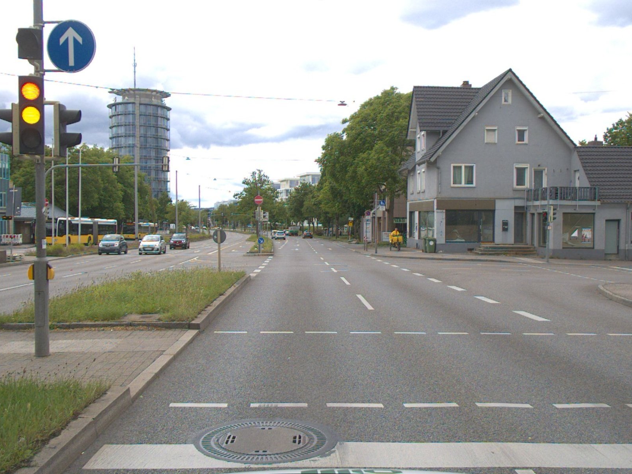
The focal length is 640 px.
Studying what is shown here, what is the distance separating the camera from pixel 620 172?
4173 cm

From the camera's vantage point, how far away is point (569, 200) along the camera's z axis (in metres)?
39.7

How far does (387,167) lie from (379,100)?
7999 millimetres

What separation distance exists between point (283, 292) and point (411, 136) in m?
37.6

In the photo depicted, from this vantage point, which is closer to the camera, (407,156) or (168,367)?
(168,367)

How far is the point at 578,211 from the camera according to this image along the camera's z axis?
39930mm

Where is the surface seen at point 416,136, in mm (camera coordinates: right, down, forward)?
(8064, -7609, 50801)

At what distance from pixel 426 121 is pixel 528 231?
34.3ft

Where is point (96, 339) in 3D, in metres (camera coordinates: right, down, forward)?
(-3.06, 1.36, 8.91)

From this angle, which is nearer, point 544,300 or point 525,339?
point 525,339

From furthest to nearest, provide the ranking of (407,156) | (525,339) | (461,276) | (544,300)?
(407,156) > (461,276) > (544,300) > (525,339)

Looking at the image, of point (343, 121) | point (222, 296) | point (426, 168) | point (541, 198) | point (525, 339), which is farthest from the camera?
point (343, 121)

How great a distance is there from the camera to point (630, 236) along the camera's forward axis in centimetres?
4013

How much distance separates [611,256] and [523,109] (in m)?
11.1

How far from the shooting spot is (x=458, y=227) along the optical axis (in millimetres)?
51223

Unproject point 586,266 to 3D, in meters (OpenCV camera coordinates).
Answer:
(14.50, 1.53, 34.14)

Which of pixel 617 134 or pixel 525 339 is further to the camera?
pixel 617 134

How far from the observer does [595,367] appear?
747cm

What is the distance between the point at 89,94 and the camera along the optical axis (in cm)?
775

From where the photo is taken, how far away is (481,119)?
143 ft

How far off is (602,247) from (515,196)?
6.64 meters

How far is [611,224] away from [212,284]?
33.1 m

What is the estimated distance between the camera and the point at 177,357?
25.1ft
